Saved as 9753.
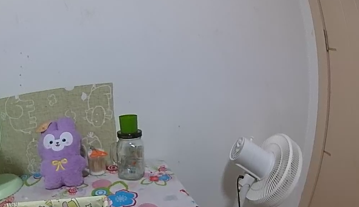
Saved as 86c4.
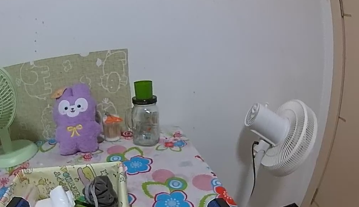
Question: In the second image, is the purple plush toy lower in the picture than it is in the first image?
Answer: No.

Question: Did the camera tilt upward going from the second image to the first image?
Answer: Yes.

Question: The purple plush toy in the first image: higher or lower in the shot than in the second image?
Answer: Lower.

